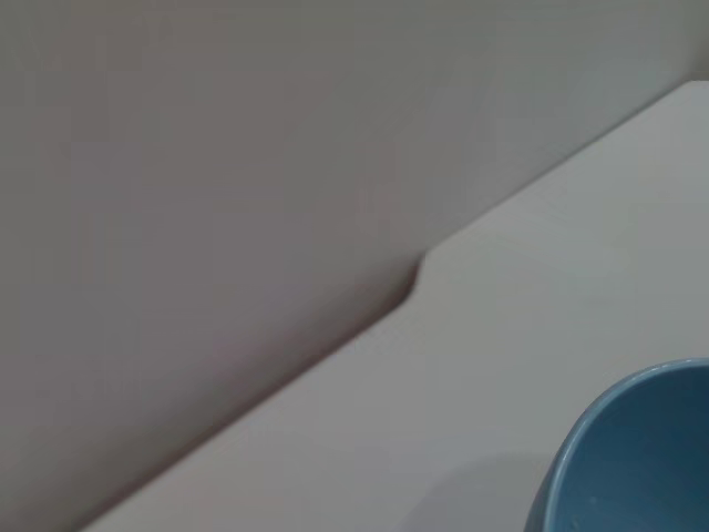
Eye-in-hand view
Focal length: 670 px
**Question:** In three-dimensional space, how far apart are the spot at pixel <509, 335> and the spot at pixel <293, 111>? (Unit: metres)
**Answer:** around 0.187 m

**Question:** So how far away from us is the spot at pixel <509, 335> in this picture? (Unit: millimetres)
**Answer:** around 398 mm

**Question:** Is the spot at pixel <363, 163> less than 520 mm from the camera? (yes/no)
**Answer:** yes

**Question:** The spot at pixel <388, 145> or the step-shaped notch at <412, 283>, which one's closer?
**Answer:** the spot at pixel <388, 145>

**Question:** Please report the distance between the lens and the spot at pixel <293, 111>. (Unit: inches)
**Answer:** around 12.0 in

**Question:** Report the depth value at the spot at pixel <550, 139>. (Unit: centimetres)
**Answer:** around 49.5 cm

